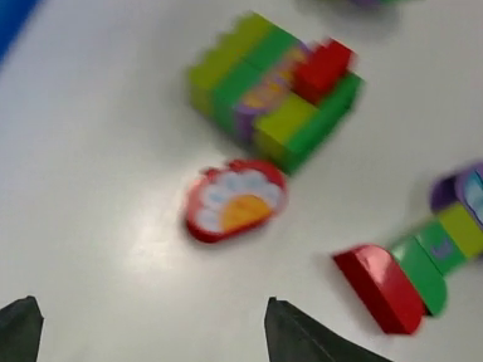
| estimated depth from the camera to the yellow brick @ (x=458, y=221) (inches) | 12 |
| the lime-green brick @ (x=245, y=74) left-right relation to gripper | right |
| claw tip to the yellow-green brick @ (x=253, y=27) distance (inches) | 9 |
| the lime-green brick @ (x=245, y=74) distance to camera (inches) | 12 |
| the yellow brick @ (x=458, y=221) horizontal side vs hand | right |
